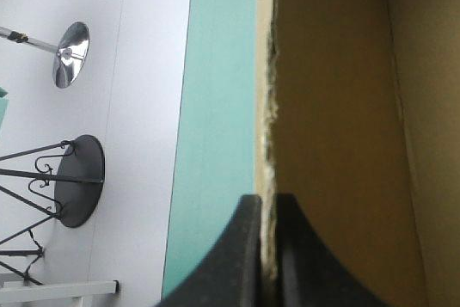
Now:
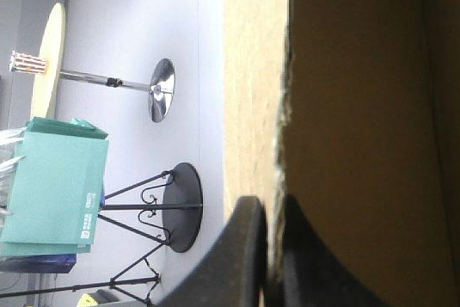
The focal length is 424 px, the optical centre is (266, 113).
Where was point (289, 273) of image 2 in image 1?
on the gripper
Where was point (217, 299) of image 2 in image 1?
on the gripper
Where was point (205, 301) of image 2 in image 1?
on the gripper
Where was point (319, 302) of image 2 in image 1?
on the gripper
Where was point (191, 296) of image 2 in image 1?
on the gripper
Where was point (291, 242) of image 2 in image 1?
on the gripper
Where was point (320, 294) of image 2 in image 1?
on the gripper
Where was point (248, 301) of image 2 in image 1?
on the gripper
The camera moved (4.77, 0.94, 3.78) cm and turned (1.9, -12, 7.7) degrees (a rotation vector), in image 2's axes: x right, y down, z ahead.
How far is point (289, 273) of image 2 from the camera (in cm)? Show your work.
In image 1: it moves with the camera, so can't triangulate
Depth ≈ 7.8 cm
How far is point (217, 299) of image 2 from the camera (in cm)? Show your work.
In image 1: it moves with the camera, so can't triangulate
Depth ≈ 6.9 cm
